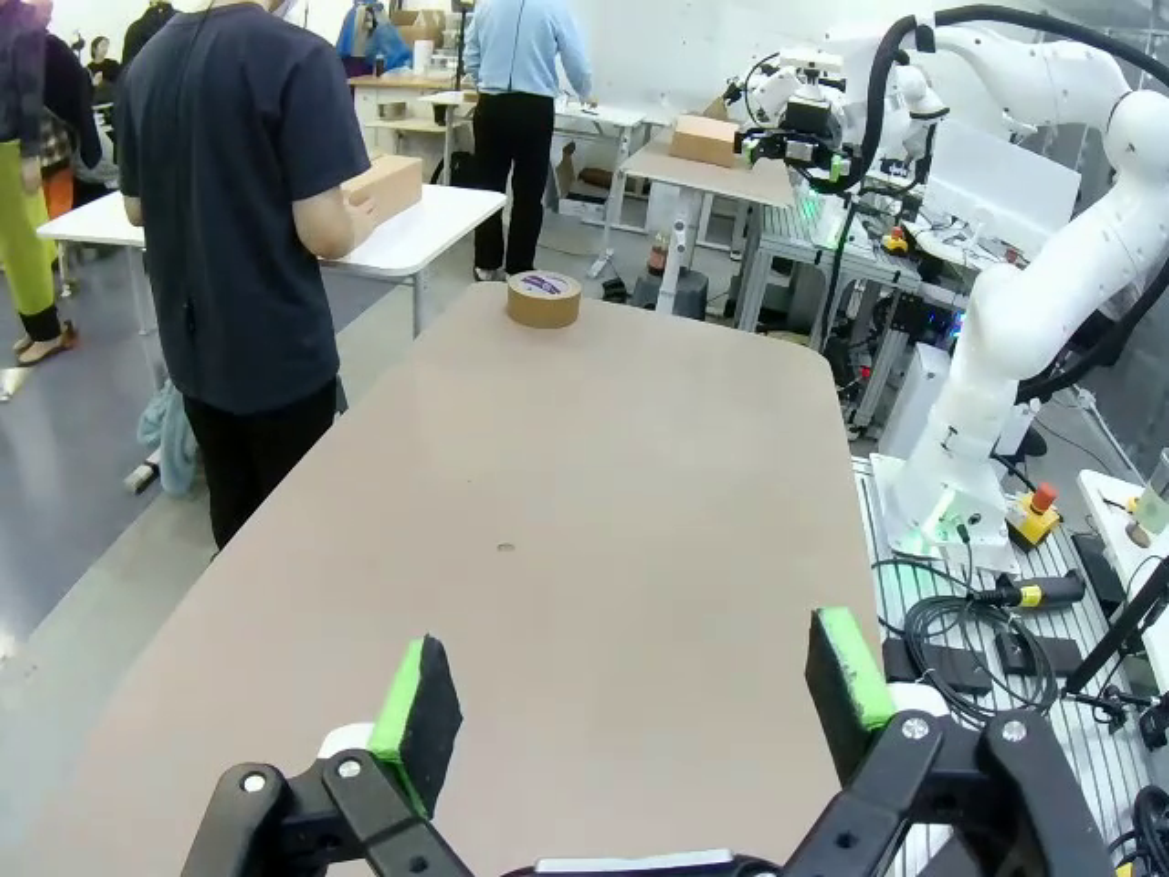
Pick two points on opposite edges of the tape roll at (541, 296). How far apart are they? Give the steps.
Actual size ≈ 11.1 cm
Opposite edges: (508, 299), (579, 299)
Apparent size = 579 - 508 = 71 px
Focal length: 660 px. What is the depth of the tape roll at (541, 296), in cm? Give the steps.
Depth = focal length * actual size / apparent size = 660 * 11.1 / 71 = 103.2 cm
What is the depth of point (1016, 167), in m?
2.206
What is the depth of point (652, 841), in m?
0.404
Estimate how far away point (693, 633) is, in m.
0.573
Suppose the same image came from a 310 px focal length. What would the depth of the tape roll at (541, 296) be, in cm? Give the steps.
Depth = focal length * actual size / apparent size = 310 * 11.1 / 71 = 48.5 cm
